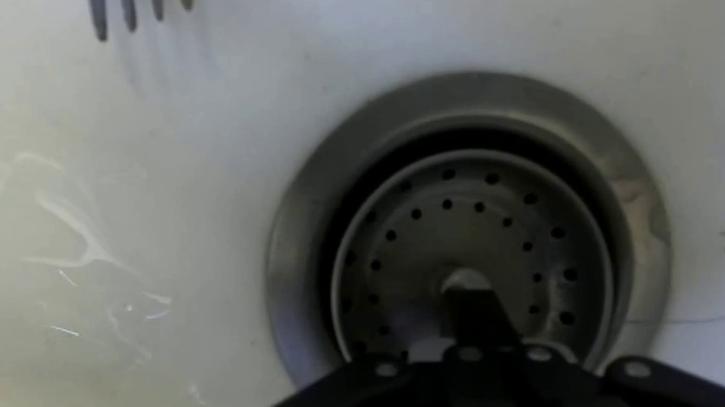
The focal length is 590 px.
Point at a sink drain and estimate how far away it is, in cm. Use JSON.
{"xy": [474, 178], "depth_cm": 16.0}
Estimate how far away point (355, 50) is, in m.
0.149
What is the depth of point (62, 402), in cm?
16.7
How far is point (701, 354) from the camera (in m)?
0.168
